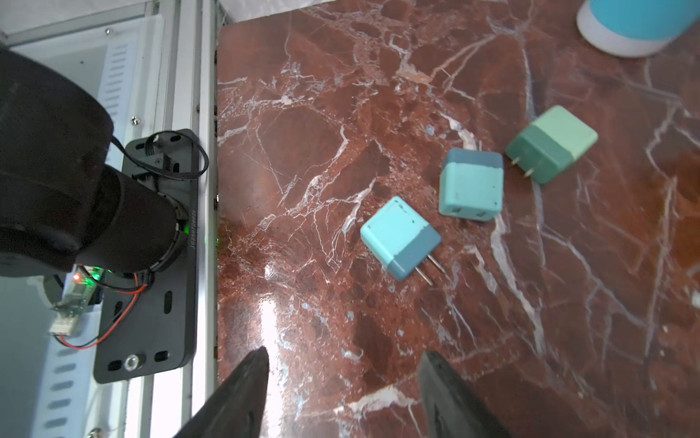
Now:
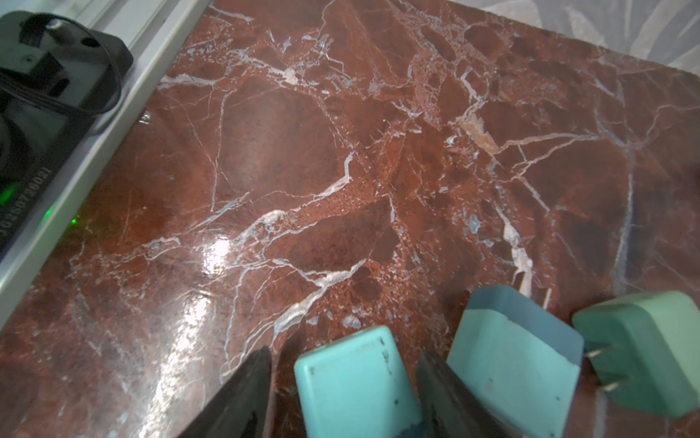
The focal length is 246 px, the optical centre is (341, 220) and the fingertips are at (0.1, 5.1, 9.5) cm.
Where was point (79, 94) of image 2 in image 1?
[187, 166]
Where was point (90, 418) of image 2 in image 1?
[277, 304]
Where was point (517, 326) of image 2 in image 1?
[463, 164]
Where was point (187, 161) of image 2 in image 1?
[255, 175]
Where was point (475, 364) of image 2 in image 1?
[448, 191]
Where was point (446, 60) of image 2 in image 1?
[375, 38]
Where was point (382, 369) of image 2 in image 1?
[401, 212]
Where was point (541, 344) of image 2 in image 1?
[478, 166]
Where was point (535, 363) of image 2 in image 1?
[477, 176]
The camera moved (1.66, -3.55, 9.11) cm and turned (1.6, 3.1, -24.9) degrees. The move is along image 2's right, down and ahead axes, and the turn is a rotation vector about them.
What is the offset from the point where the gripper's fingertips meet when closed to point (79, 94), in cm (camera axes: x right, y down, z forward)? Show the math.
Same point in image 1: (187, 166)
Lens distortion: small
With the camera's turn undone = (187, 166) rotated by (-1.6, -3.1, 24.9) degrees = (207, 107)
Parallax in x = 207 - 79 = 128 px
Pixels from centre = 207 - 341 = -134 px
Depth = (focal length * move right - pixels from centre * move ahead) / parallax = (246 * 1.66 - (-134) * 9.11) / 128 = (408.36 - (-1220.74)) / 128 = 1629.1 / 128 = 12.7 cm
Right of the camera: about -13.6 cm
Down from the camera: about -6.1 cm
From the fingertips = (right, down, depth) - fingertips = (-13.6, -6.1, 12.7) - (0.1, 5.1, 9.5) = (-13.7, -11.2, 3.2) cm
Between the fingers? no
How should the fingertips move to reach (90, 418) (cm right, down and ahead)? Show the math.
Same point in image 1: (277, 304)
Lens distortion: small
With the camera's turn undone = (277, 304) rotated by (-1.6, -3.1, 24.9) degrees = (230, 274)
Parallax in y = 274 - 418 = -144 px
Pixels from centre = 274 - 220 = 54 px
Depth = (focal length * move down - pixels from centre * move ahead) / parallax = (246 * (-3.55) - 54 * 9.11) / (-144) = (-873.3 - 491.94) / (-144) = -1365.24 / (-144) = 9.5 cm
Right of the camera: about -9.8 cm
Down from the camera: about 7.1 cm
From the fingertips = (right, down, depth) - fingertips = (-9.8, 7.1, 9.5) - (0.1, 5.1, 9.5) = (-9.9, 2.0, 0.0) cm
Between the fingers? no
